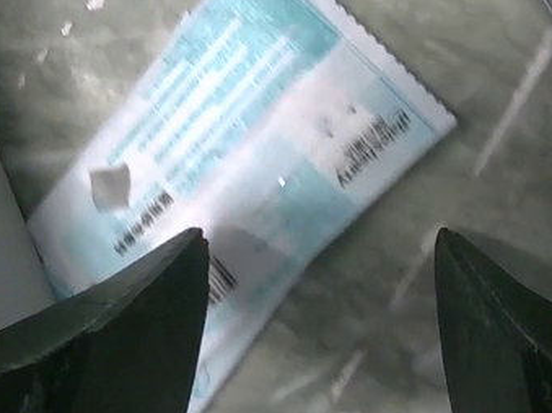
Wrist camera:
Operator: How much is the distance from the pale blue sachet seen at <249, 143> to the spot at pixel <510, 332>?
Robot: 83 mm
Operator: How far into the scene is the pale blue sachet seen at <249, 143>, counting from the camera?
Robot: 152 mm
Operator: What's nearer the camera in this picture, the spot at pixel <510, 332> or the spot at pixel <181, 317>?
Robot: The spot at pixel <510, 332>
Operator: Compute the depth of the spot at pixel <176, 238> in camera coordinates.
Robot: 140 mm
